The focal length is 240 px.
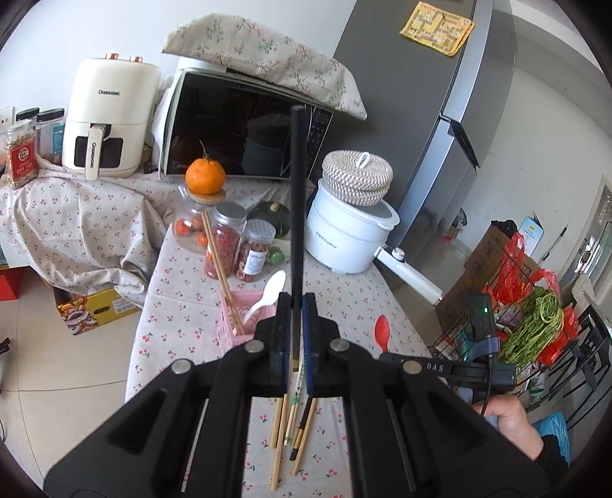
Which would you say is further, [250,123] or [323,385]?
[250,123]

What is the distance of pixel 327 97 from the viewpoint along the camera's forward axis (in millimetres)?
550

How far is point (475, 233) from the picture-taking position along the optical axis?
216.4 centimetres

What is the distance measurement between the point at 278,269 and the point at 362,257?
0.692 feet

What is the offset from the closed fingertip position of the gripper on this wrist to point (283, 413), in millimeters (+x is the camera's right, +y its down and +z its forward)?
(-17, 209, 136)

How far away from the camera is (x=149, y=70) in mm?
342

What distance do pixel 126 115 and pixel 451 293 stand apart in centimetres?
153.2

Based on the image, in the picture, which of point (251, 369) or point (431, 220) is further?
point (431, 220)

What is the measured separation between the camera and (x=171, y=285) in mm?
384

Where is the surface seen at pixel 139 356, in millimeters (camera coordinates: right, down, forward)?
(-228, 169, 255)

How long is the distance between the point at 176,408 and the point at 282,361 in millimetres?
39

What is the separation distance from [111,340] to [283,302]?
69.4 centimetres

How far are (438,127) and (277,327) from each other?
0.73 metres

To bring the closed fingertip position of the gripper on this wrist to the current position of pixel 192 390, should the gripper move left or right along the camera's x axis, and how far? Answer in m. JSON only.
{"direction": "left", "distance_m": 0.032}

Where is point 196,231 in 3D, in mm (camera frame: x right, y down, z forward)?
(-215, -20, 479)

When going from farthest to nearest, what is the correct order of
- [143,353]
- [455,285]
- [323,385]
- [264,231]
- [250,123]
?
1. [455,285]
2. [250,123]
3. [264,231]
4. [143,353]
5. [323,385]

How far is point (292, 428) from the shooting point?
0.25m

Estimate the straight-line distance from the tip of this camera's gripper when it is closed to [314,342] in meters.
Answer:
0.05

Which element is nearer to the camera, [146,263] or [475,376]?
[475,376]

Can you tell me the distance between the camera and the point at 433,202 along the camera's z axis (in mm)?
693

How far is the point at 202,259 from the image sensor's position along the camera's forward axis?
1.546ft

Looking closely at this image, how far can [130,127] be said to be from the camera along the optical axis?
0.39 m

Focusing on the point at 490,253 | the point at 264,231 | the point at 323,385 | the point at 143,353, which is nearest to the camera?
the point at 323,385

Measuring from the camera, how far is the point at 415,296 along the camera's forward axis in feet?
3.90

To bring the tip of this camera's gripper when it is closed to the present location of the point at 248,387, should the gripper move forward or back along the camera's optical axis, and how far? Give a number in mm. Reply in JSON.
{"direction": "back", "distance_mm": 69}

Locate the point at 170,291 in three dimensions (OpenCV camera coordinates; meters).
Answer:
(-0.224, 0.091, 0.373)

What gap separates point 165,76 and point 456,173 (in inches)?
40.96
